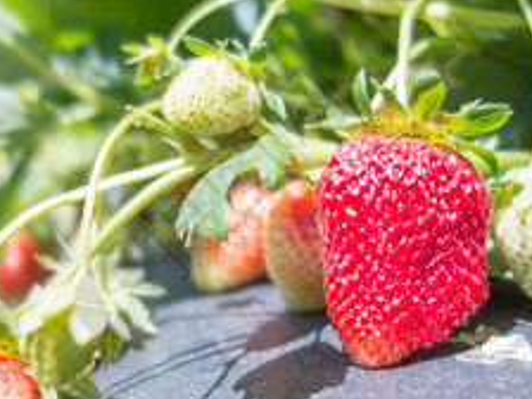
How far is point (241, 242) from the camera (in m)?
0.30
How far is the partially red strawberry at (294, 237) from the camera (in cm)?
25.0
